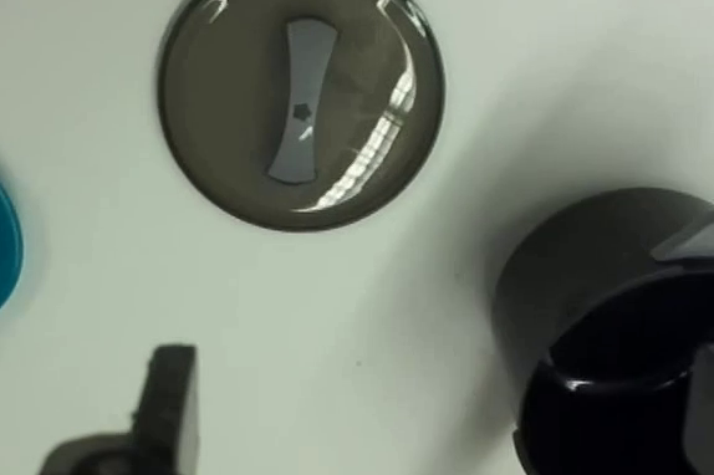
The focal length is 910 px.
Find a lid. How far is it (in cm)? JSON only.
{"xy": [300, 62], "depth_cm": 35.3}
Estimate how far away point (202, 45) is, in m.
0.356
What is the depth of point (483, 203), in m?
0.388
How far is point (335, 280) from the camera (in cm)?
40.4
